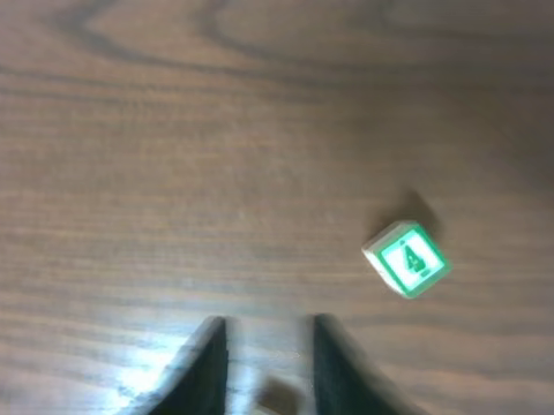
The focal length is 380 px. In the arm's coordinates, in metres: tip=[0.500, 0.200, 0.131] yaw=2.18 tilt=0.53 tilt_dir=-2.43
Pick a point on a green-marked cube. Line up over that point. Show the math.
Green-marked cube: at (403, 254)
Spot straight below the gripper: (279, 283)
Error right in the picture ≈ 0.066 m
Error up in the picture ≈ 0.020 m
Picture right, in the arm's axes = (cos(yaw), sin(yaw)) = (cos(2.18), sin(2.18)) = (-0.572, 0.820)
Picture up, in the arm's axes = (-sin(yaw), cos(yaw)) = (-0.820, -0.572)
Move = error right × picture right + error up × picture up = 0.066 × (-0.572, 0.820) + 0.020 × (-0.820, -0.572) = (-0.054, 0.043) m
New position = tip + move = (0.500, 0.200) + (-0.054, 0.043) = (0.446, 0.243) m
Length of the move = √((-0.054)² + 0.043²) = 0.069 m
Lined up already (within 0.02 m)? 0.069 ≥ 0.02, so no
